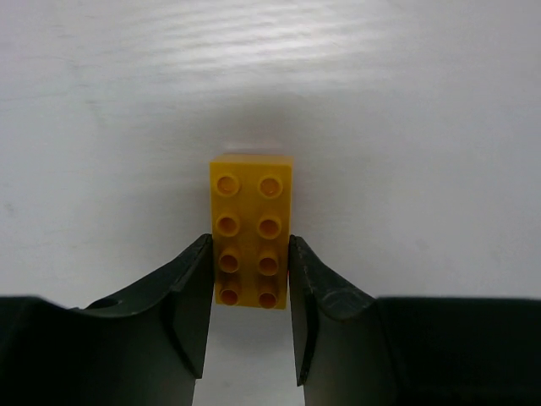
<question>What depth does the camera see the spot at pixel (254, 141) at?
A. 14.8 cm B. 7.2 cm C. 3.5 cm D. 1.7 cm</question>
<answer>A. 14.8 cm</answer>
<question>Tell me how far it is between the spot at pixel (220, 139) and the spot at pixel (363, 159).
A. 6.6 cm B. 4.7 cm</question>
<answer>A. 6.6 cm</answer>
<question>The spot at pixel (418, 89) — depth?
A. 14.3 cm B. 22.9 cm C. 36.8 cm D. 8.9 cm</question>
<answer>A. 14.3 cm</answer>
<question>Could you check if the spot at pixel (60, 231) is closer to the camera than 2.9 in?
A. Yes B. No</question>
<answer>B. No</answer>
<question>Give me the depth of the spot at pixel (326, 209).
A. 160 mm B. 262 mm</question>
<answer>A. 160 mm</answer>
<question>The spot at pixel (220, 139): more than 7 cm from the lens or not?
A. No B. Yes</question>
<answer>B. Yes</answer>
